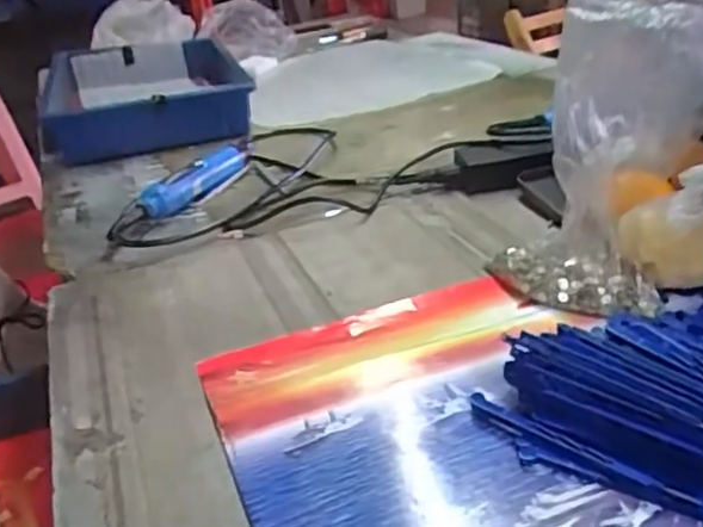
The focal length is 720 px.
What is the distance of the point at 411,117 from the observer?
1038 mm

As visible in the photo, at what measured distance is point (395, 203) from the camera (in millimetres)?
769

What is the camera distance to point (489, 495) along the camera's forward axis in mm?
389

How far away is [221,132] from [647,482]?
81.1 cm

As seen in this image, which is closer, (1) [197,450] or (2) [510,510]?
(2) [510,510]

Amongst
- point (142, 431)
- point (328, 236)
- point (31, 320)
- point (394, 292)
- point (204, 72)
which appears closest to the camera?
point (142, 431)

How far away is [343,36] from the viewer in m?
1.67

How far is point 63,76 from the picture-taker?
1.29m

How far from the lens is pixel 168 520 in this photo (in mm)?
392

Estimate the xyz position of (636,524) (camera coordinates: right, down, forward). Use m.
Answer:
(0.145, 0.132, 0.362)

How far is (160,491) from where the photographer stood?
0.42 meters

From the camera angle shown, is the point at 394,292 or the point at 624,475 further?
the point at 394,292

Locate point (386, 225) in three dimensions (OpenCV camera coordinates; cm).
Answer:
(3.5, -3.8, 71.8)

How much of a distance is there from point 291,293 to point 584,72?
0.946 ft

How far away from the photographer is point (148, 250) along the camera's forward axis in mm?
701

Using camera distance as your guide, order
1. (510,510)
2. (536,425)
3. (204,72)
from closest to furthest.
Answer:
(510,510) < (536,425) < (204,72)

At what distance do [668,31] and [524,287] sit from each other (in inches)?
8.20

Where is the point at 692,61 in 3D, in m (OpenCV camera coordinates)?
(0.237, -0.140, 0.495)

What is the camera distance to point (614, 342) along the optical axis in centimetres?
44.3

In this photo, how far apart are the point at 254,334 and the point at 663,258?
312mm

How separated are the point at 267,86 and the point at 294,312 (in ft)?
2.63

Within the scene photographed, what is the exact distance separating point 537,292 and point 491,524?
22.3cm

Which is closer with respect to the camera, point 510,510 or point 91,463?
point 510,510
